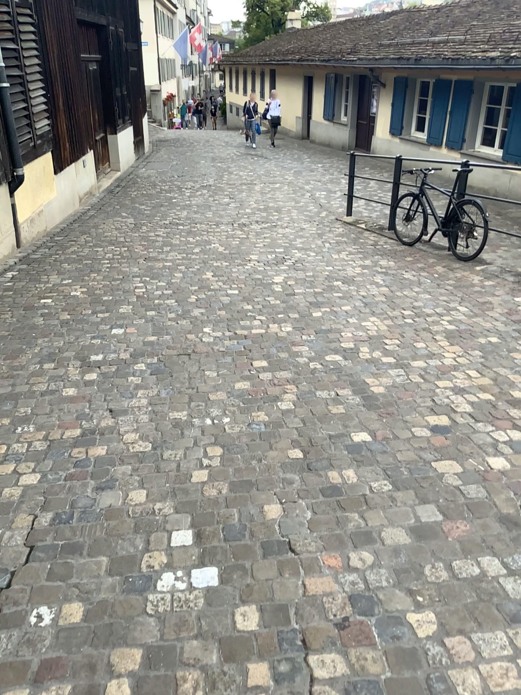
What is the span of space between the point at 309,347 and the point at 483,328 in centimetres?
130

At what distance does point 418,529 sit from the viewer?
2.12 m

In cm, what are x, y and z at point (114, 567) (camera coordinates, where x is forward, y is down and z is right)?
(197, 78, -50)

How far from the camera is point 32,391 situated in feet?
10.9

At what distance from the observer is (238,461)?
8.52 feet

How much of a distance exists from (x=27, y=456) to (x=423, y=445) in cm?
184

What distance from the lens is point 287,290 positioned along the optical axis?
16.2 feet

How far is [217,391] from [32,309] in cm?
222

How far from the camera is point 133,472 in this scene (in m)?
2.53

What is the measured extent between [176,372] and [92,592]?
1800 millimetres

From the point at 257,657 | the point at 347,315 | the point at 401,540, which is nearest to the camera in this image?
the point at 257,657

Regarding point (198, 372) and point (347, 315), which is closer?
point (198, 372)

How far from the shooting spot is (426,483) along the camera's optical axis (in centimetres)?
240

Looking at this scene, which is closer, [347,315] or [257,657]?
[257,657]

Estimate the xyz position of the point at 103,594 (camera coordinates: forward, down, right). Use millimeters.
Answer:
(1857, 821, -504)

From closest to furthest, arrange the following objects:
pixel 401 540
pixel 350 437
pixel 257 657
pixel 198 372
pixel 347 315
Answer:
pixel 257 657
pixel 401 540
pixel 350 437
pixel 198 372
pixel 347 315

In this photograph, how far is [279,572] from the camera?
193 centimetres

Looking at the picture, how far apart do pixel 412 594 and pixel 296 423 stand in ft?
3.96

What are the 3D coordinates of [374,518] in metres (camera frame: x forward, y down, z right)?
(2.19, 0.68, 0.44)

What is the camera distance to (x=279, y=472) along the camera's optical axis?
2.51 m

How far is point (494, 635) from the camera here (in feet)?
5.48

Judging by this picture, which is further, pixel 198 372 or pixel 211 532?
pixel 198 372

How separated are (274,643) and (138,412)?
5.36ft
